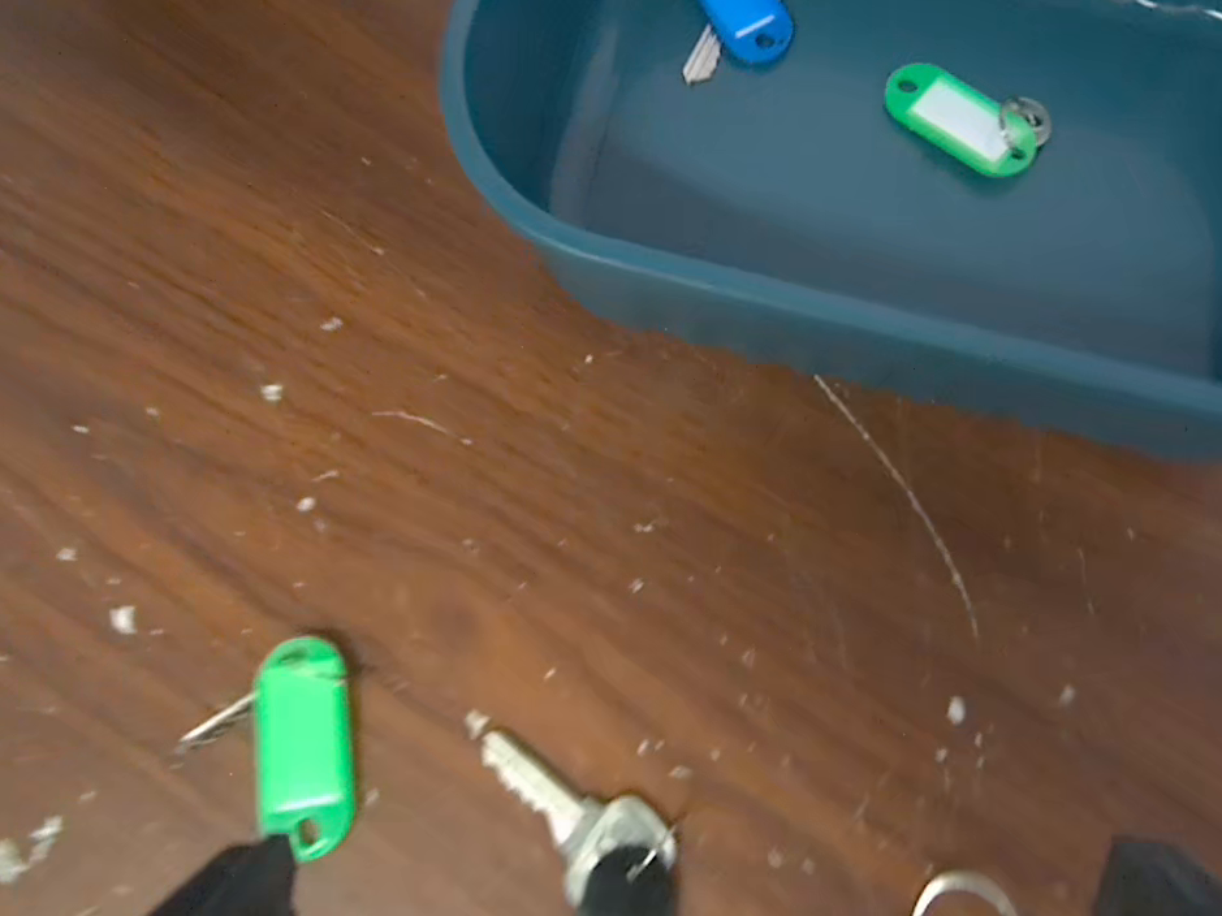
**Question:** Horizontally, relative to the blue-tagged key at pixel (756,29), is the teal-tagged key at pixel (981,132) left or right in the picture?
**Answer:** Right.

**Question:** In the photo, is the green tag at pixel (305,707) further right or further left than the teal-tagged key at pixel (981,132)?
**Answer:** Left.

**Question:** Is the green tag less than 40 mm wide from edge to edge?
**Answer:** Yes.

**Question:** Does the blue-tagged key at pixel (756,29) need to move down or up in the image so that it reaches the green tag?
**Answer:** Down.

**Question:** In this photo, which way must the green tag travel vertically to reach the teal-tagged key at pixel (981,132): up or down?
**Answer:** Up.

